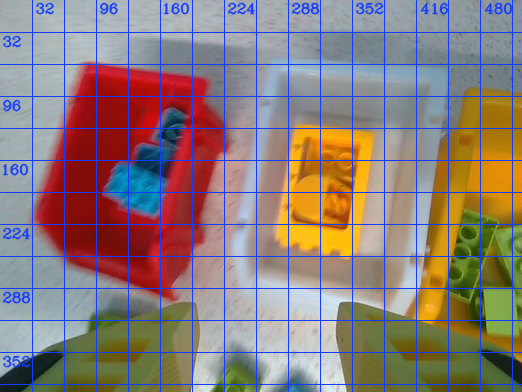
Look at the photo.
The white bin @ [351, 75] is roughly 11.9 cm across.
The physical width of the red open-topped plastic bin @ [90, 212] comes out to 13.0 cm.
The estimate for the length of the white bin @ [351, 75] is 18.2 cm.
